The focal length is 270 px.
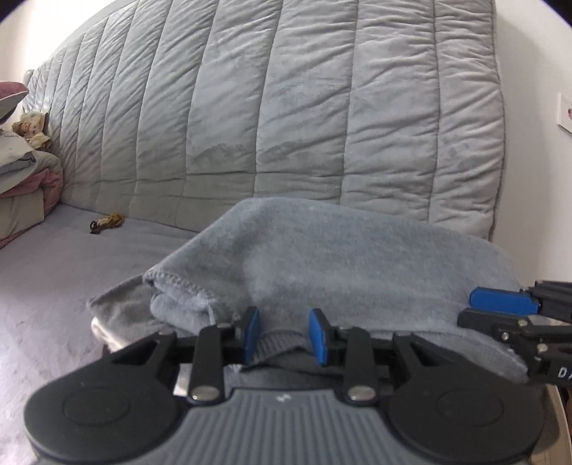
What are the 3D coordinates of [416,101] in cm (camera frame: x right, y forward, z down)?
(19.8, 31.7, -22.5)

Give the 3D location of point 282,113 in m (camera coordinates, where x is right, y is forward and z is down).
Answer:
(-0.001, 0.383, -0.218)

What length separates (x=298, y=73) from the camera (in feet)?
1.181

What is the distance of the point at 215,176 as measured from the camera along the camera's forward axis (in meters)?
0.452

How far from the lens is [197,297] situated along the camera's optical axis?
0.163 meters

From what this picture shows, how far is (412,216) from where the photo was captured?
0.365 m

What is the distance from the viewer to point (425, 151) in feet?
1.093

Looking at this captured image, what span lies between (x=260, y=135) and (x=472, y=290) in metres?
0.369

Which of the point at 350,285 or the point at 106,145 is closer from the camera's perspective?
the point at 350,285

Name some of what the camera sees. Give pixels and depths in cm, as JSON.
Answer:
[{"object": "sofa seat", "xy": [54, 272], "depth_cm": 34.2}, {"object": "quilted backrest", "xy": [286, 107], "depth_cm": 37.9}]

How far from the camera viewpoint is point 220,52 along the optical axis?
15.13 inches

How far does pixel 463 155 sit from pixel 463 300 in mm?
269

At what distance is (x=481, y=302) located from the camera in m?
0.161

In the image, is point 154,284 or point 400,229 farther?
point 400,229

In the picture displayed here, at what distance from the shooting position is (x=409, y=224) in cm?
23.0

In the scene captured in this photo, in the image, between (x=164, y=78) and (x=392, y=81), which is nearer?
(x=392, y=81)

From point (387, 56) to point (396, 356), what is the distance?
1.410 feet

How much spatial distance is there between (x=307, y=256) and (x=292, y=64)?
1.112 ft
